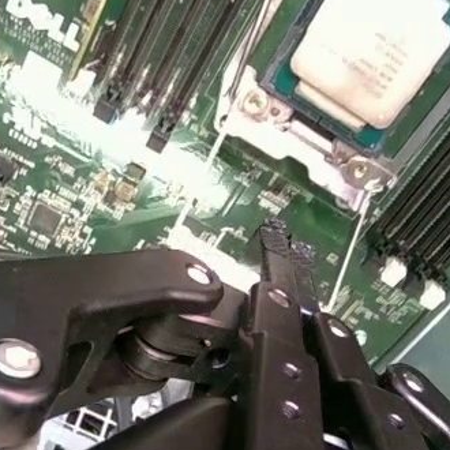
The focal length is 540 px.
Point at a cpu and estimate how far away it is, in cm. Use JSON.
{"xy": [379, 44], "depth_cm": 17.8}
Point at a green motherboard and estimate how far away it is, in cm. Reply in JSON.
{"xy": [55, 156], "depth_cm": 21.1}
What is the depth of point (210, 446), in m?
0.078
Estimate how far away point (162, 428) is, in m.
0.077
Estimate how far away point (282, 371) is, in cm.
9.2
